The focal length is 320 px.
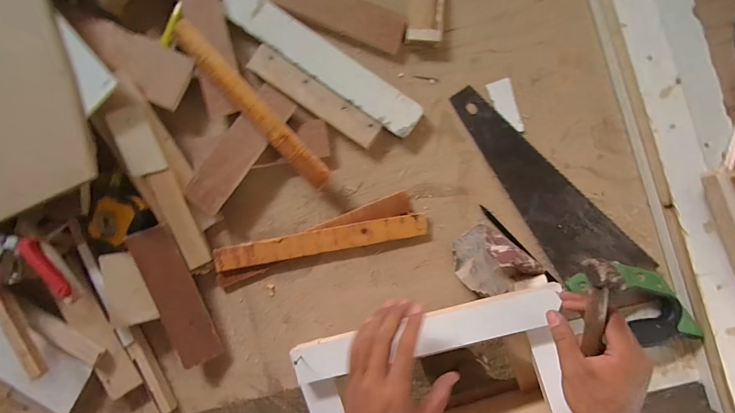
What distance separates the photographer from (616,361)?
32.4 cm

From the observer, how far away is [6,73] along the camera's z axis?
0.587 m

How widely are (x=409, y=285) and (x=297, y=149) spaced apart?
246 millimetres

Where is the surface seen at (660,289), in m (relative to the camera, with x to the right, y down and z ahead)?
(0.382, 0.108, 0.413)

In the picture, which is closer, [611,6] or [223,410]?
[611,6]

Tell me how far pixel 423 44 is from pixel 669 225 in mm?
411

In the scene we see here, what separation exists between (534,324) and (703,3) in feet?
1.668

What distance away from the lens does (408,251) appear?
45.5 cm

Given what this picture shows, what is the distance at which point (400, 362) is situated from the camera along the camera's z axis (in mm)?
311

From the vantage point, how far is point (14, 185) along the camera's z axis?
1.979 feet

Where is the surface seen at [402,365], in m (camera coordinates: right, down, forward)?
(0.034, 0.155, 0.310)

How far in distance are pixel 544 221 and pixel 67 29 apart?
67.4 centimetres

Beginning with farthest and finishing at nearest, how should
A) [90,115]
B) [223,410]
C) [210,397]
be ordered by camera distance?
1. [223,410]
2. [210,397]
3. [90,115]

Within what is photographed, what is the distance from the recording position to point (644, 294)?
1.407 feet

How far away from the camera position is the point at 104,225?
423mm

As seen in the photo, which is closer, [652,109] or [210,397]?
[652,109]

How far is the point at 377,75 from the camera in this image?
0.455m

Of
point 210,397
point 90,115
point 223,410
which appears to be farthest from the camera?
point 223,410

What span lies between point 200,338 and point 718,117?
0.769 metres

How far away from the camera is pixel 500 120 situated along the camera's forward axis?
0.452 metres

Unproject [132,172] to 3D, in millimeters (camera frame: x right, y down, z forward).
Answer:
(-313, -45, 421)

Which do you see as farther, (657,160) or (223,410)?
(223,410)

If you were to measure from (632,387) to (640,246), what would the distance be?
0.210 meters
